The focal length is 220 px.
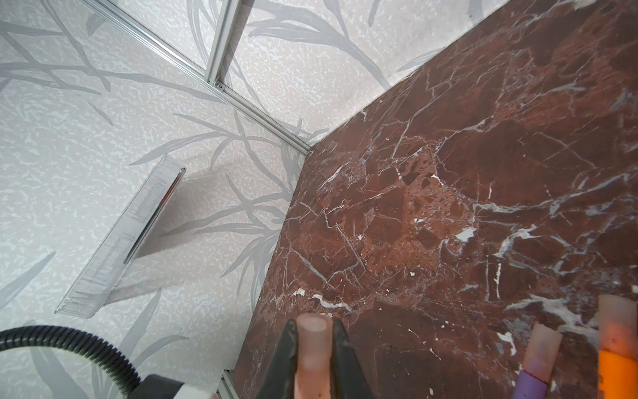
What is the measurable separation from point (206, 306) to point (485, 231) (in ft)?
2.217

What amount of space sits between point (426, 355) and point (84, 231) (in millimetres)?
728

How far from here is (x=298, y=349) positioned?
8.5cm

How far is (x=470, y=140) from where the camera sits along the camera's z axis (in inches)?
12.11

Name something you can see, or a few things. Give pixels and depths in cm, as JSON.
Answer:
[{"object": "purple pen", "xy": [530, 386], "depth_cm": 16.7}, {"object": "pen cap", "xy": [312, 332], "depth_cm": 8.2}]

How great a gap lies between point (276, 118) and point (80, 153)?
0.543 meters

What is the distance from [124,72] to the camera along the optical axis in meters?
0.629

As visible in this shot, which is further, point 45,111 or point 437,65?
point 45,111

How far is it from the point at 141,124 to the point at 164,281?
1.349ft

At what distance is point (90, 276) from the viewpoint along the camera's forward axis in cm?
44.4

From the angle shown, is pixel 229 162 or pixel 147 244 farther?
pixel 229 162

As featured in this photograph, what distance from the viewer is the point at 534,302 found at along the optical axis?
0.193m

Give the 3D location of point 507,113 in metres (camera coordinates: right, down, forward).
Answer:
(0.247, -0.103, 0.281)

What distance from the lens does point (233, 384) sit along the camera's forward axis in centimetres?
55.7

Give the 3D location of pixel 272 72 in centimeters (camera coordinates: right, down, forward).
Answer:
(-11.2, -35.2, 65.5)

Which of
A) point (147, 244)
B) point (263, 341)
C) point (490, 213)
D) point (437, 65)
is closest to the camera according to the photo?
point (490, 213)

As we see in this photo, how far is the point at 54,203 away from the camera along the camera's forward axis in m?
0.513

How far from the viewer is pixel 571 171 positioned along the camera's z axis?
0.209m
